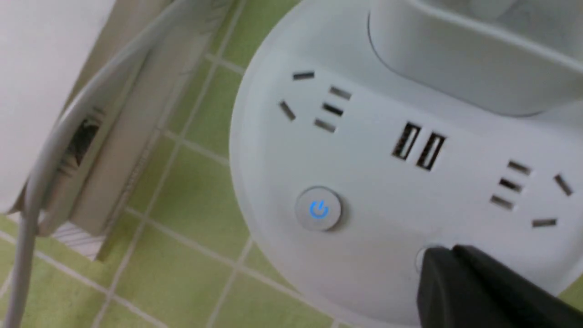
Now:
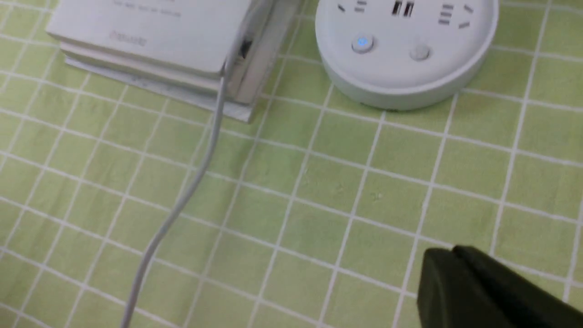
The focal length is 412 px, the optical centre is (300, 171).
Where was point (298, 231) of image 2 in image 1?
out of view
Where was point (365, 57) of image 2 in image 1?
[321, 240]
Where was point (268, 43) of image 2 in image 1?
[141, 108]
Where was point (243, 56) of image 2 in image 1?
[76, 160]
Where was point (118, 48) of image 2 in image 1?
out of view
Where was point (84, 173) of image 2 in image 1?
out of view
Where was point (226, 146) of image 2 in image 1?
[57, 296]
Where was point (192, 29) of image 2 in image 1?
out of view
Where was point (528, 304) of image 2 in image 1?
on the gripper
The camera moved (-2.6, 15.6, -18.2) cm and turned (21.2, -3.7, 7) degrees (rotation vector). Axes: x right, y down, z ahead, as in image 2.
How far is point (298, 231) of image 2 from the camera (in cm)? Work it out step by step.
Match in image 1: out of view, so can't triangulate
Depth: about 30.9 cm
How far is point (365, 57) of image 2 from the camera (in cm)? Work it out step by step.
Match in image 1: (321, 240)
Lens distortion: small
Corrected for the turn = (321, 240) rotated by (-21.2, 3.7, -7) degrees = (373, 411)
Disparity in y = 411 - 57 = 354 px
Pixels from centre = 411 - 171 = 240 px
Depth = (focal length * move down - pixels from centre * move ahead) / disparity = (412 * 15.6 - 240 * (-18.2)) / 354 = (6427.2 - (-4368)) / 354 = 10795.2 / 354 = 30.5 cm
